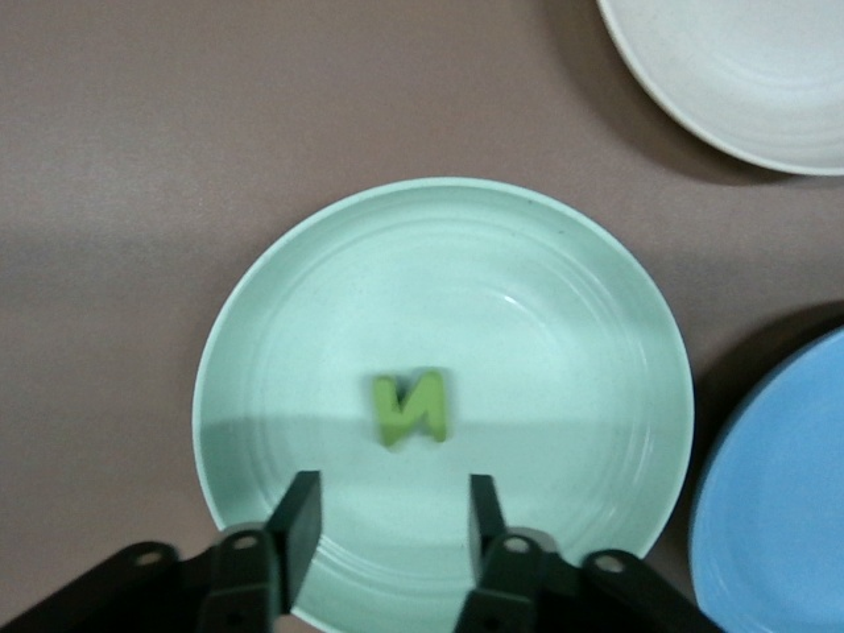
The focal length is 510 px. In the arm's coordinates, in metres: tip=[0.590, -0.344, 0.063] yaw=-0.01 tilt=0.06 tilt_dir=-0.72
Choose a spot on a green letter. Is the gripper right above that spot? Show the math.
Green letter: pixel (412, 406)
Where the gripper would land: (396, 445)
Offset right in the picture ~ 0.008 m
Offset up in the picture ~ 0.021 m
Picture right, in the arm's axes = (cos(yaw), sin(yaw)) = (cos(-0.01), sin(-0.01)) = (1.000, -0.010)
Picture up, in the arm's axes = (-sin(yaw), cos(yaw)) = (0.010, 1.000)
Move = offset right * picture right + offset up * picture up = 0.008 * (1.000, -0.010) + 0.021 * (0.010, 1.000) = (0.008, 0.021) m
New position = tip + move = (0.590, -0.344) + (0.008, 0.021) = (0.598, -0.323) m
Length of the move = sqrt(0.008**2 + 0.021**2) = 0.022 m
Lined up (within 0.02 m)? 0.022 >= 0.02, so no
